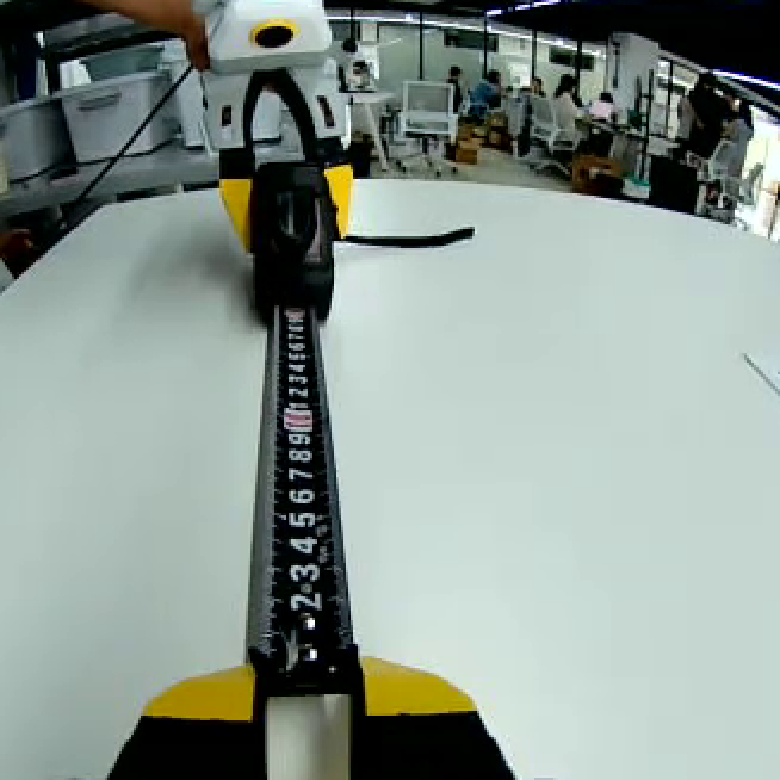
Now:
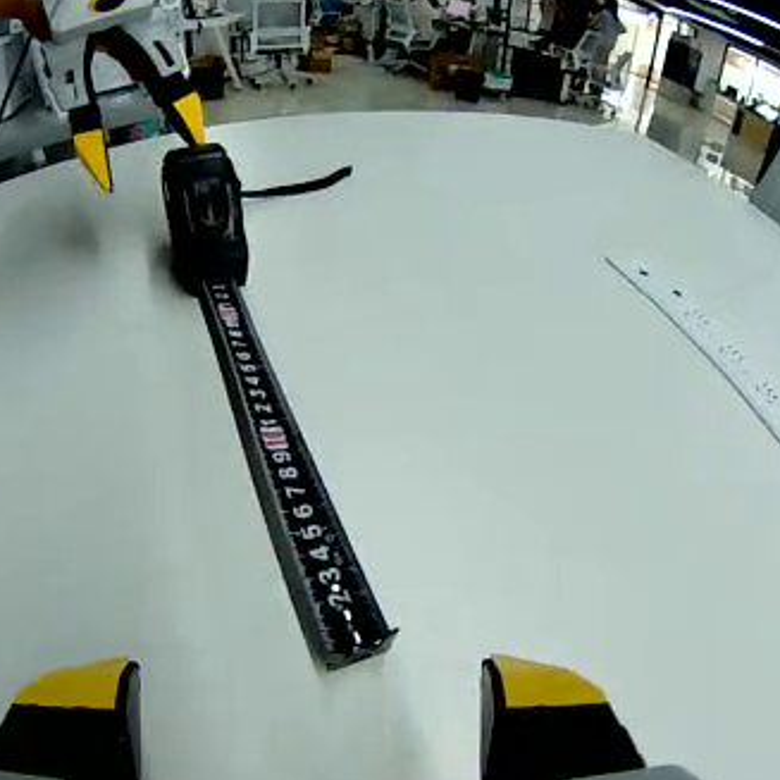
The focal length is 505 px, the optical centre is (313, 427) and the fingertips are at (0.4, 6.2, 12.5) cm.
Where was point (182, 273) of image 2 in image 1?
[260, 298]
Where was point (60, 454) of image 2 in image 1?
[70, 462]
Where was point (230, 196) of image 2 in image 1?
[318, 214]
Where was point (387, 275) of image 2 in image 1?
[496, 337]
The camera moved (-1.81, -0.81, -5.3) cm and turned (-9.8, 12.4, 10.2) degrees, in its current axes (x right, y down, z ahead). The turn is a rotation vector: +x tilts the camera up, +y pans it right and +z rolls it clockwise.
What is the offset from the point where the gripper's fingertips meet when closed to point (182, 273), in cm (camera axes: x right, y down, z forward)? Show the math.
Same point in image 1: (260, 298)
Lens distortion: too large to triangulate
Depth ~ 31.5 cm
Right of the camera ~ -8.7 cm
Down from the camera ~ -10.2 cm
Offset = (right, down, depth) - fingertips = (-8.7, -10.2, 31.5) - (0.4, 6.2, 12.5) = (-9.1, -16.4, 19.0) cm
Would closing now pinch that exact spot? no
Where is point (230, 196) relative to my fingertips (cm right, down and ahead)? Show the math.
Same point in image 1: (318, 214)
Lens distortion: too large to triangulate
Depth ~ 27.9 cm
Right of the camera ~ -5.0 cm
Down from the camera ~ -13.9 cm
Offset = (right, down, depth) - fingertips = (-5.0, -13.9, 27.9) - (0.4, 6.2, 12.5) = (-5.4, -20.1, 15.4) cm
Would closing now pinch that exact spot? no
